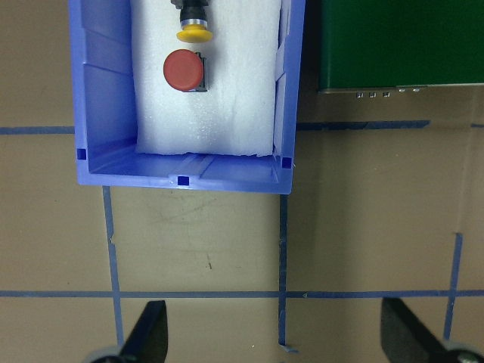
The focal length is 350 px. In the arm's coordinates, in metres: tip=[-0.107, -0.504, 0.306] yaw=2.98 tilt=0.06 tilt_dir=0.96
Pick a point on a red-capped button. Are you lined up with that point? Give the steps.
Red-capped button: at (182, 67)
Spot straight below the gripper: (260, 187)
Gap right in the image: about -0.074 m
Gap up in the image: about 0.138 m
Image right, in the arm's axes = (cos(yaw), sin(yaw)) = (cos(2.98), sin(2.98)) = (-0.987, 0.161)
Image up, in the arm's axes = (-sin(yaw), cos(yaw)) = (-0.161, -0.987)
Move = gap right * image right + gap up * image up = -0.074 * (-0.987, 0.161) + 0.138 * (-0.161, -0.987) = (0.051, -0.148) m
Goal = tip + move = (-0.107, -0.504) + (0.051, -0.148) = (-0.056, -0.652) m
Distance to move = sqrt(0.051^2 + (-0.148)^2) = 0.157 m
Lined up (within 0.02 m)? 0.157 >= 0.02, so no
